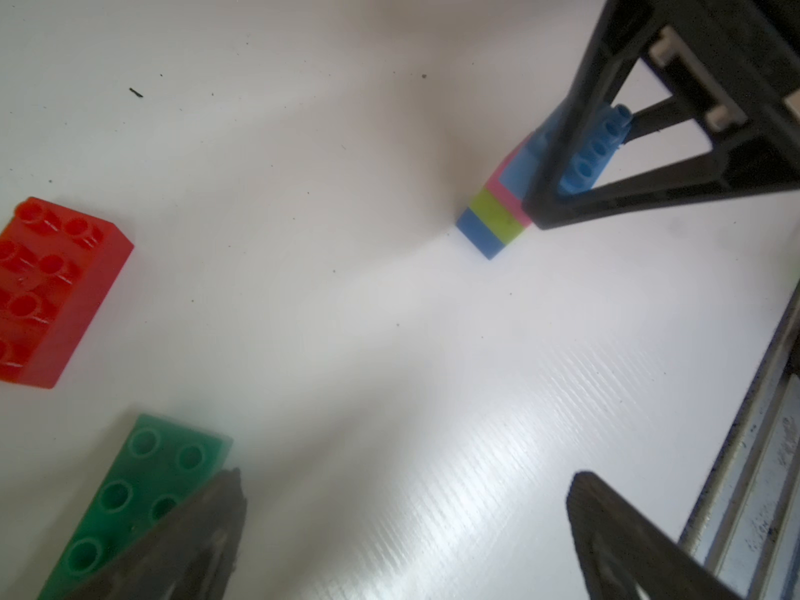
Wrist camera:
distance, fingertips to the green brick located at (x=136, y=498) - 9.4 cm
fingertip aim correction toward the red brick located at (x=26, y=290) - 14.0 cm left / 3.5 cm up
end effector to the red brick located at (x=26, y=290) axial - 4.9 cm
